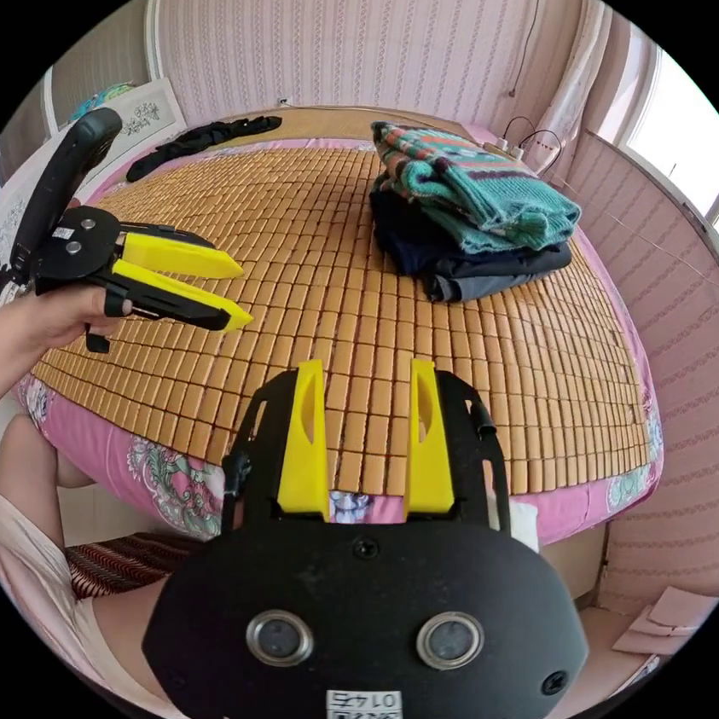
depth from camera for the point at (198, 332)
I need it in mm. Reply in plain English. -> 290 mm.
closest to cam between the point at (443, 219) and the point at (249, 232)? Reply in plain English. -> That would be the point at (443, 219).
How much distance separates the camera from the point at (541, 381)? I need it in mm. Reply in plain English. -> Its depth is about 283 mm.
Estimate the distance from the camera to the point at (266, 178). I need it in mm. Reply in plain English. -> The point at (266, 178) sits about 487 mm away.
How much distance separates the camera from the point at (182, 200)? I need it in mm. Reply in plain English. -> I'd estimate 463 mm.
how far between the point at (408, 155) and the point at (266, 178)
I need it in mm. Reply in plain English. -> It's about 409 mm.
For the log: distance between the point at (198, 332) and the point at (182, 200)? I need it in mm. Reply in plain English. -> Looks like 506 mm.
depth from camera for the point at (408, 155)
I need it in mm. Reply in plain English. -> Around 278 mm.
